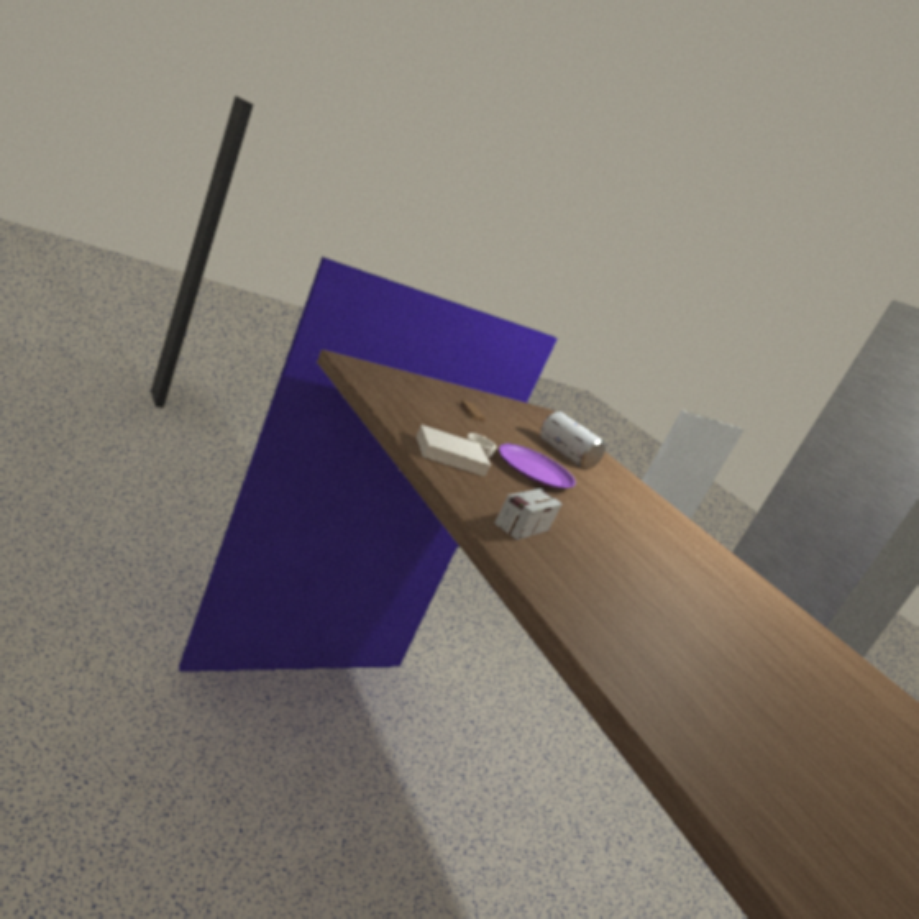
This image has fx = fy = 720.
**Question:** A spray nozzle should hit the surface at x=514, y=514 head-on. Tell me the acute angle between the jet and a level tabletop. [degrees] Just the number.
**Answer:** 0

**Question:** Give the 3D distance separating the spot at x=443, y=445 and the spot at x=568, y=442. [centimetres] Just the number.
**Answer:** 36

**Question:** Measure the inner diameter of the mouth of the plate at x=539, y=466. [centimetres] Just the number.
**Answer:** 14

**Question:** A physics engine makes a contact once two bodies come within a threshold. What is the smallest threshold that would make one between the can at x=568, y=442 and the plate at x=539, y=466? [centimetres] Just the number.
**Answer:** 9

